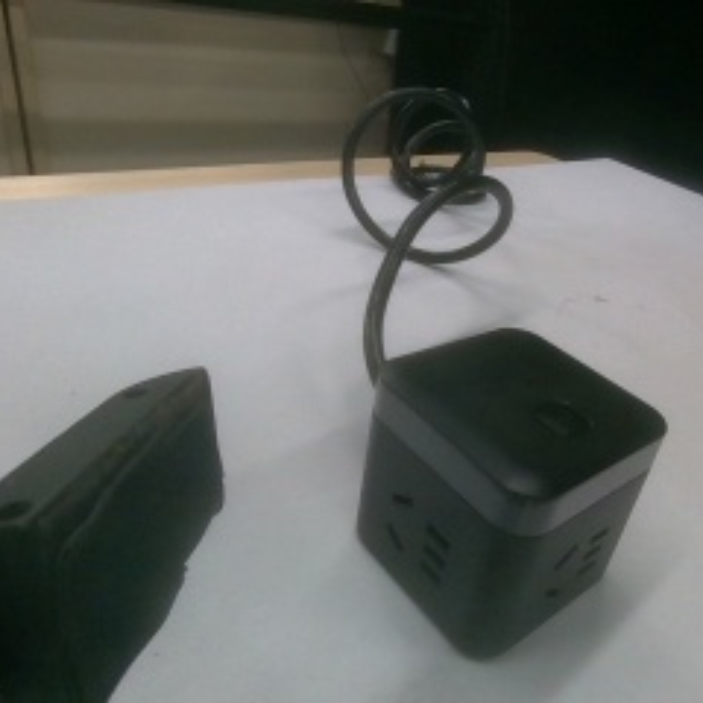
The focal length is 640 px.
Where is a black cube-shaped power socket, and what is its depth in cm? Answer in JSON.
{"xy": [514, 443], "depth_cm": 14.4}
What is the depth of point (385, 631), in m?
0.164
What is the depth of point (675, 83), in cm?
89.0
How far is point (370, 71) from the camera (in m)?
1.753
